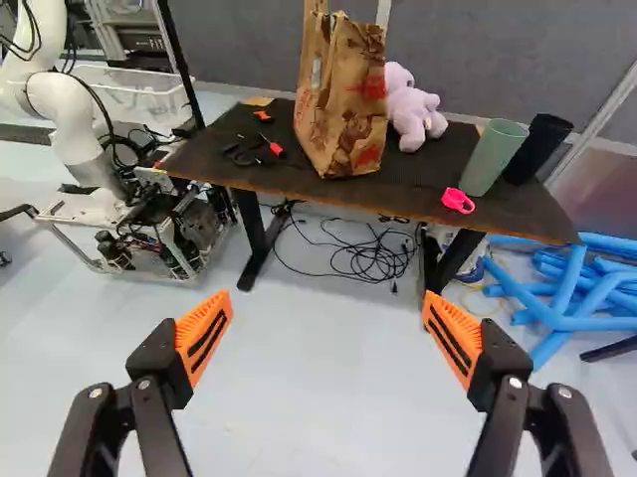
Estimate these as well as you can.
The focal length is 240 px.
From where the picture was taken, the paper bag @ 343,104 is about 0.543 metres away.
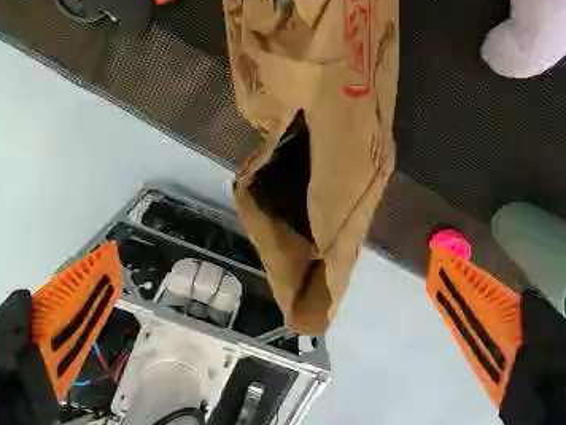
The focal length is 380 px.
From where the picture was taken, the paper bag @ 350,61 is about 0.274 metres away.
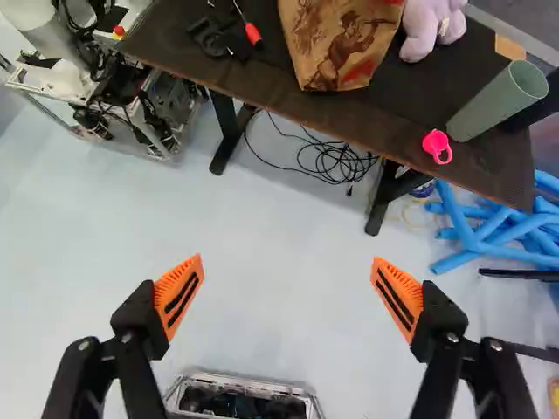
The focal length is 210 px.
From where the picture was taken, the brown printed paper bag @ 340,42 is about 0.401 metres away.
